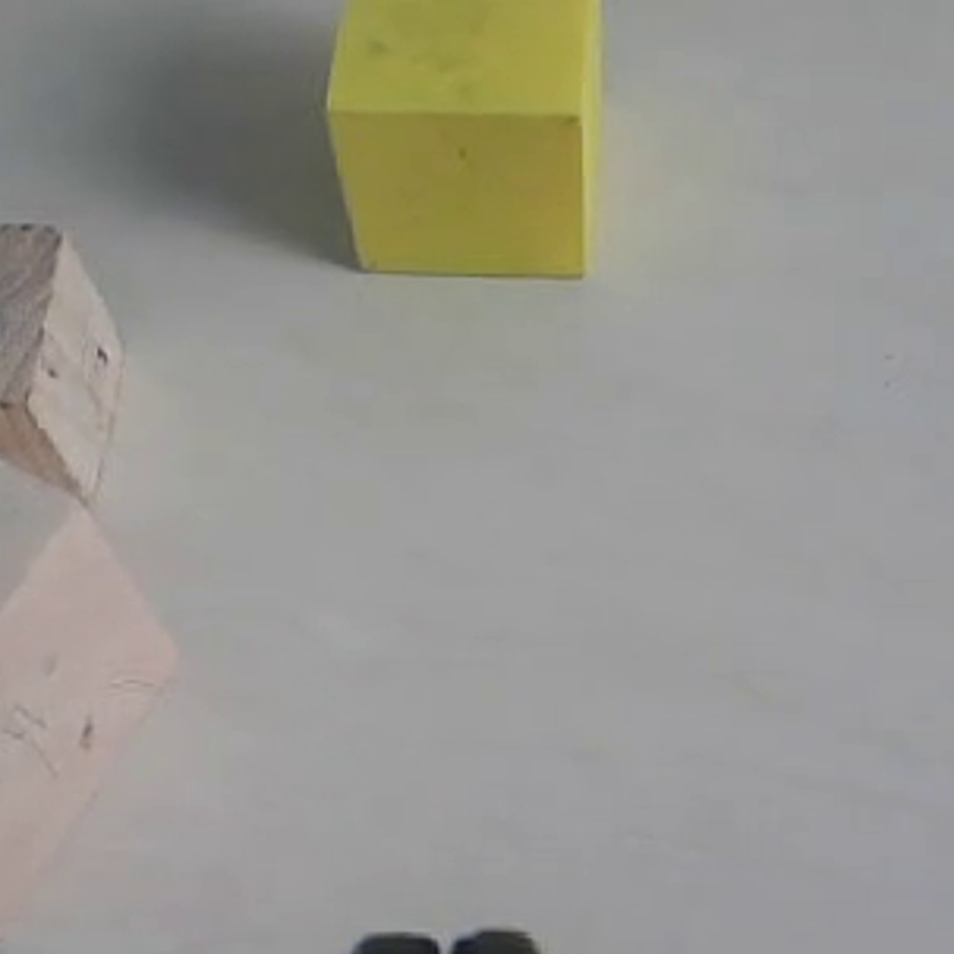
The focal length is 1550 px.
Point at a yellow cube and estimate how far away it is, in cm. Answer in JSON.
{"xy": [464, 96], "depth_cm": 35.9}
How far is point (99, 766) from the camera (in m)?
0.350
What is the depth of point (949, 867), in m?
0.334
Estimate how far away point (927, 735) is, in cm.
34.6
